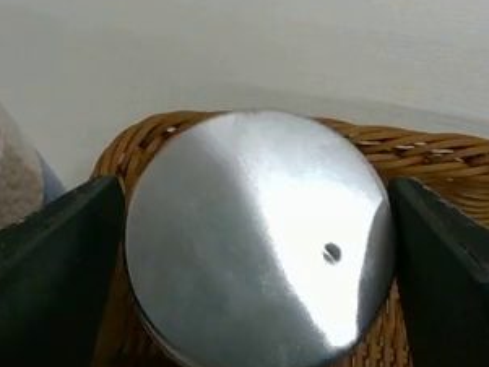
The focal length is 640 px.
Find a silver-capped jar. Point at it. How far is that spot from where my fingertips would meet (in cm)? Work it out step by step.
Where the fingertips would meet: pixel (252, 191), depth ≈ 14.9 cm
Silver-capped jar: pixel (257, 246), depth ≈ 12.5 cm
Forward = object depth - fingertip depth = 12.5 - 14.9 = -2.4 cm
Right of the fingertips ≈ 0.2 cm
Down from the fingertips ≈ 0.8 cm
Straight-line distance = √(forward² + right² + down²) = √((-2.4)² + 0.2² + 0.8²) = 2.5 cm
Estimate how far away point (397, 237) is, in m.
0.138
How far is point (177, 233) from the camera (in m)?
0.130
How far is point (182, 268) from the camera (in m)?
0.127
